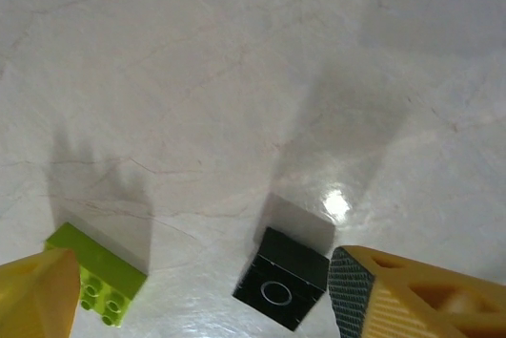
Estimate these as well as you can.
Input: narrower than 6.3 centimetres, the black cube?
Output: Yes.
Input: Give me the depth of the black cube. Measure in cm. A rough figure will do.
Output: 16 centimetres.
